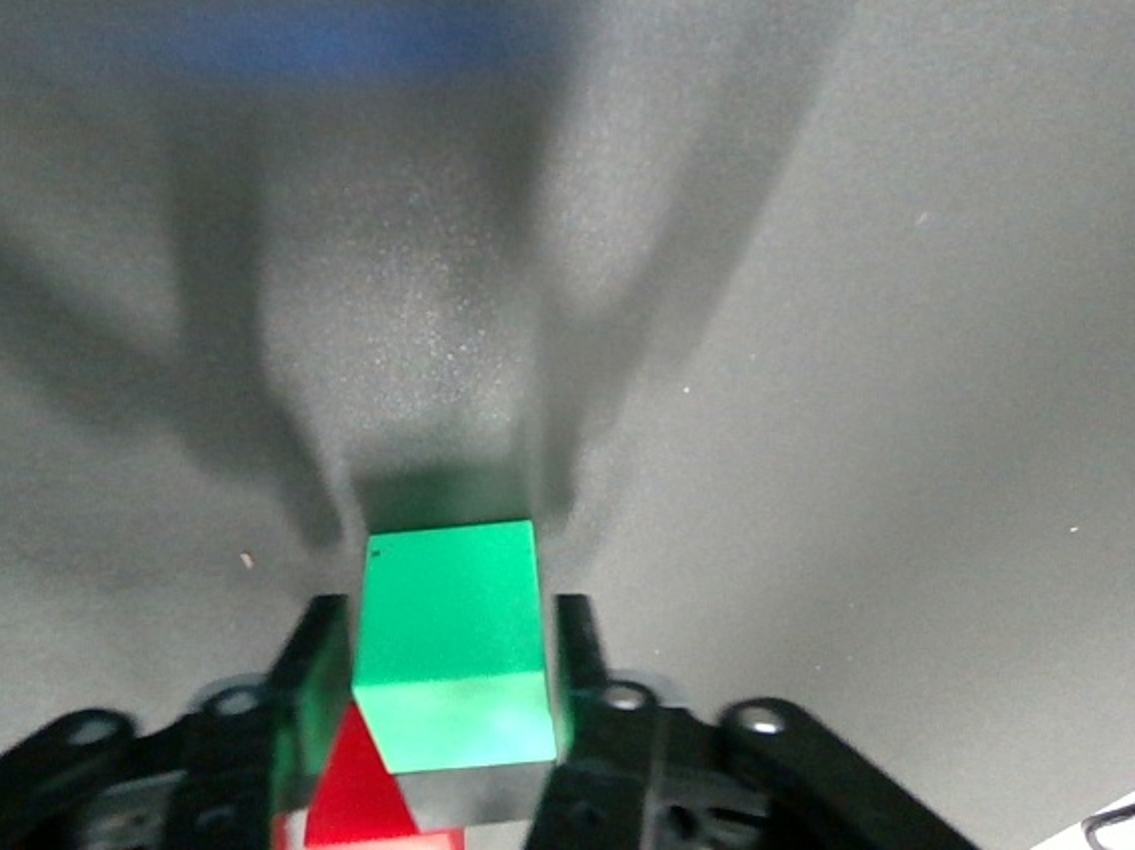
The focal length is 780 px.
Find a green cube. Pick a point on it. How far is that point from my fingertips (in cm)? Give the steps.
Where the fingertips would meet: pixel (452, 671), depth: about 16.4 cm
Green cube: pixel (451, 643), depth: about 13.9 cm
Forward = object depth - fingertip depth = 13.9 - 16.4 = -2.5 cm
Right of the fingertips: about 0.2 cm
Down from the fingertips: about -1.5 cm
Distance = sqrt(forward^2 + right^2 + down^2) = sqrt((-2.5)^2 + 0.2^2 + (-1.5)^2) = 2.9 cm
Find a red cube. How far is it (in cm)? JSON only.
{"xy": [359, 797], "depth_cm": 16.0}
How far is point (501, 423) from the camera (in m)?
0.148
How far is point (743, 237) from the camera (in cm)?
12.5
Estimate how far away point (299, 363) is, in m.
0.135
